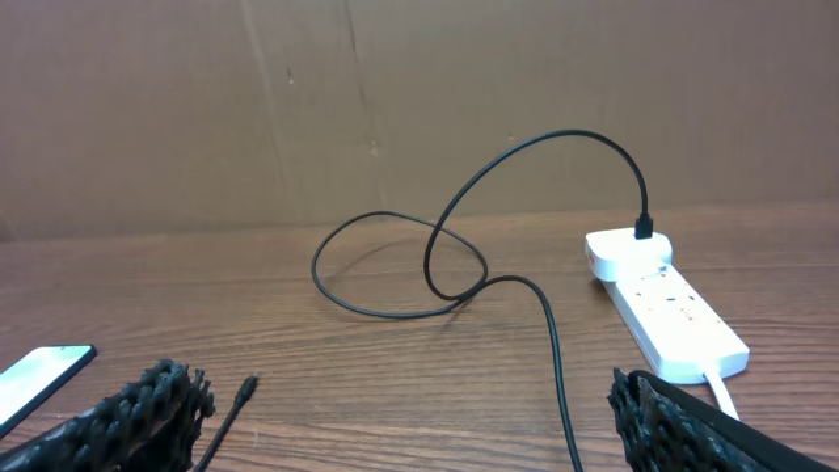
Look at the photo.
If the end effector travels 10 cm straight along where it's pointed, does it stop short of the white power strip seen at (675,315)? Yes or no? yes
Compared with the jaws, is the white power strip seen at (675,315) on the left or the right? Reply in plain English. Looks like right.
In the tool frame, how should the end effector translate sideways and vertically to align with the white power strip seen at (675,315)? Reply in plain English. Move the gripper 20.9 cm right and 13.1 cm down.
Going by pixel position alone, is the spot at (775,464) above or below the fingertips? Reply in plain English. In the shot, the spot at (775,464) is below the fingertips.
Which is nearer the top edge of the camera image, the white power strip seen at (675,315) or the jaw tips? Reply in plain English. The white power strip seen at (675,315) is nearer the top of the camera image than the jaw tips.
